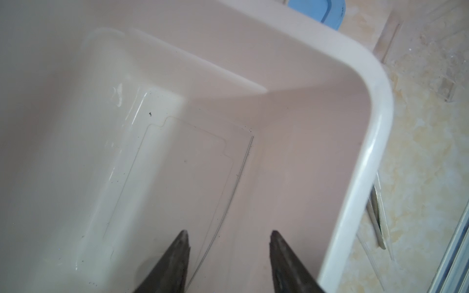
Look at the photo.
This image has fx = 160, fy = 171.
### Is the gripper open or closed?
The gripper is open, as there is a visible gap between its two dark fingertips.

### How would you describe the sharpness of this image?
The image is somewhat soft and slightly blurred, with little fine detail.

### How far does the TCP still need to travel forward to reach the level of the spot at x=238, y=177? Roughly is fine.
141 millimeters or so.

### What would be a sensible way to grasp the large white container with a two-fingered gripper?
It would be sensible to pinch one of its walls at the rim, with one finger inside and the other outside.

